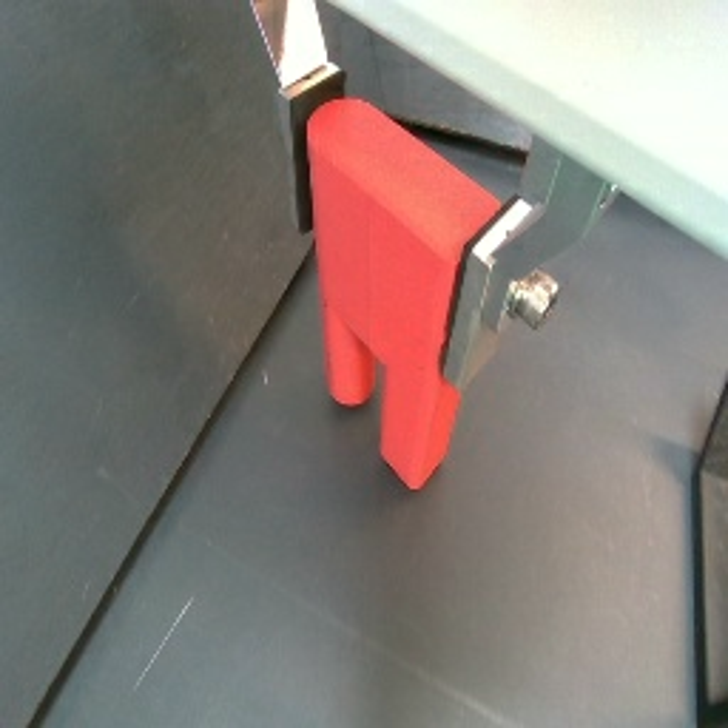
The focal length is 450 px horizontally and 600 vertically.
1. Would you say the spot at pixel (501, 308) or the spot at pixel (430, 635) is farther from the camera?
spot at pixel (430, 635)
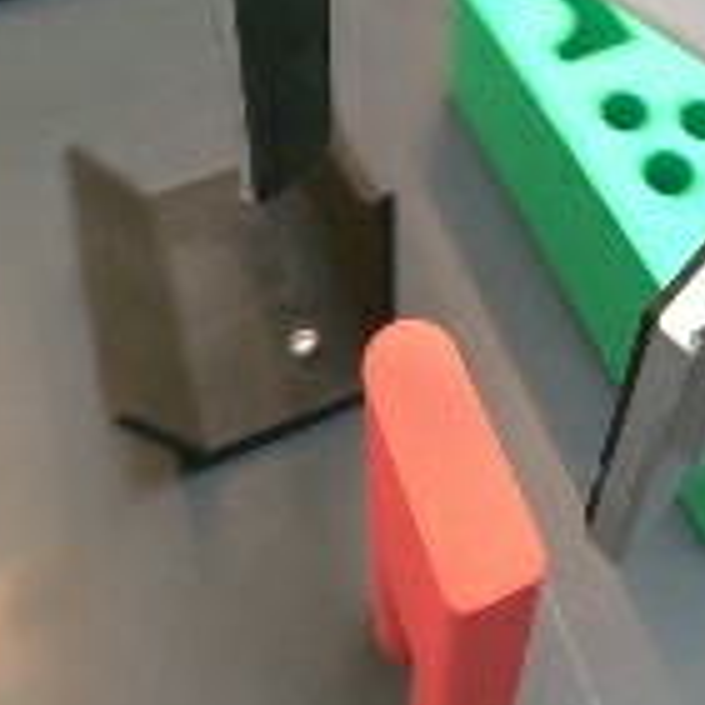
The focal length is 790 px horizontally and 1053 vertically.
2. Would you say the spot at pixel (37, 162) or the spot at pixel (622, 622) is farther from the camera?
spot at pixel (37, 162)
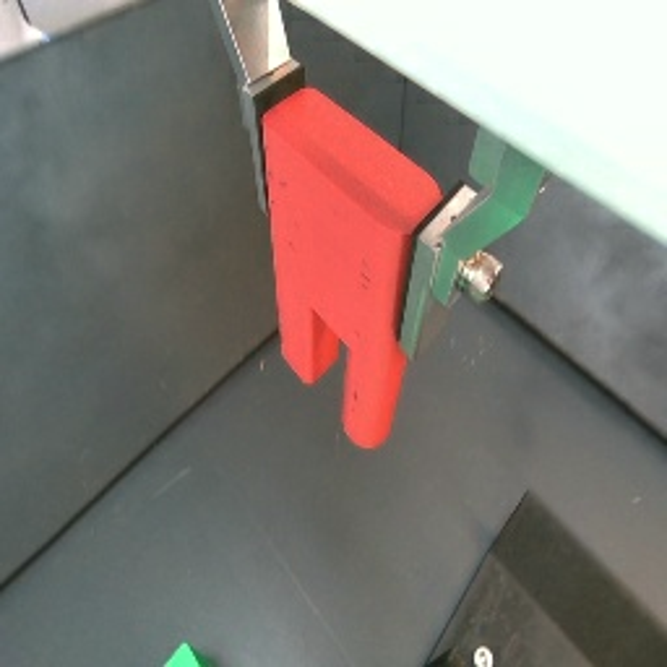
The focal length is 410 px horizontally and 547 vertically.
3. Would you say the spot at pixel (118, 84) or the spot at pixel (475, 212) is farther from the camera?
spot at pixel (118, 84)
